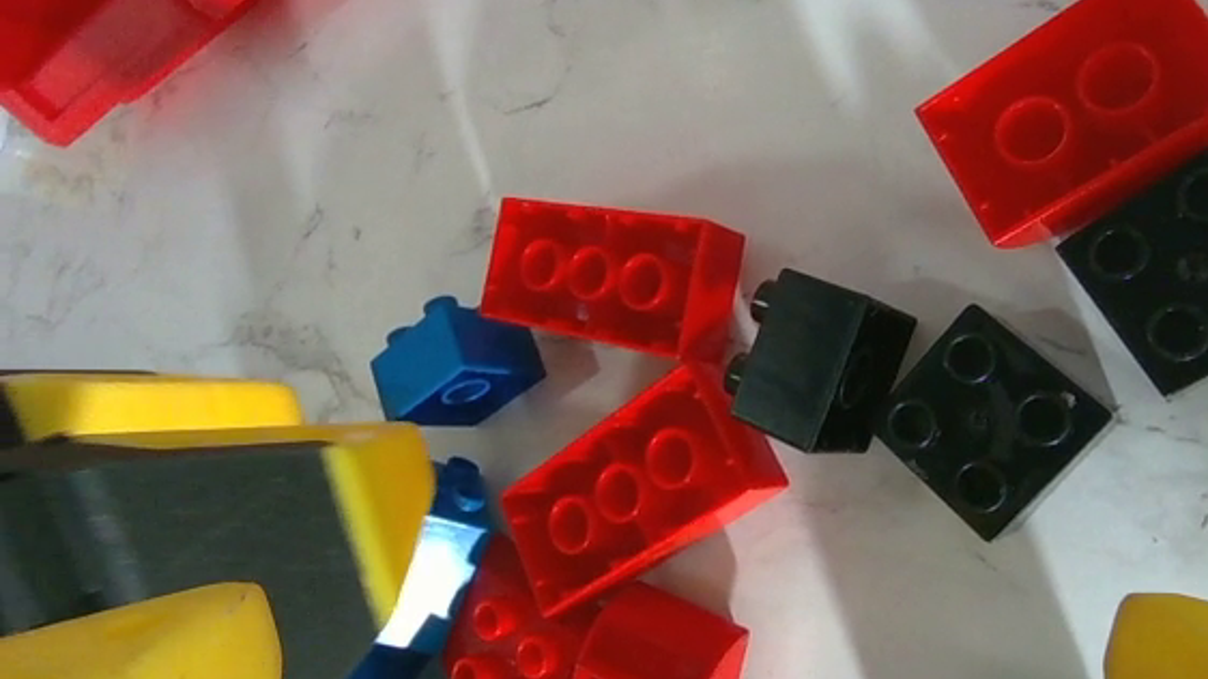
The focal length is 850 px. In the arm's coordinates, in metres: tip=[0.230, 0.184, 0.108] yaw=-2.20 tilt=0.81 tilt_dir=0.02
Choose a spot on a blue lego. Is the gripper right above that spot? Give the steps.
Blue lego: at (446, 370)
Spot straight below the gripper: (946, 557)
Error right in the image ~ -0.113 m
Error up in the image ~ 0.041 m
Image right, in the arm's axes = (cos(yaw), sin(yaw)) = (cos(-2.20), sin(-2.20)) = (-0.589, -0.808)
Image up, in the arm's axes = (-sin(yaw), cos(yaw)) = (0.808, -0.589)
Move = error right * image right + error up * image up = -0.113 * (-0.589, -0.808) + 0.041 * (0.808, -0.589) = (0.100, 0.067) m
New position = tip + move = (0.230, 0.184) + (0.100, 0.067) = (0.330, 0.251) m
Length of the move = sqrt(0.100**2 + 0.067**2) = 0.120 m
Lined up (within 0.02 m)? 0.120 >= 0.02, so no
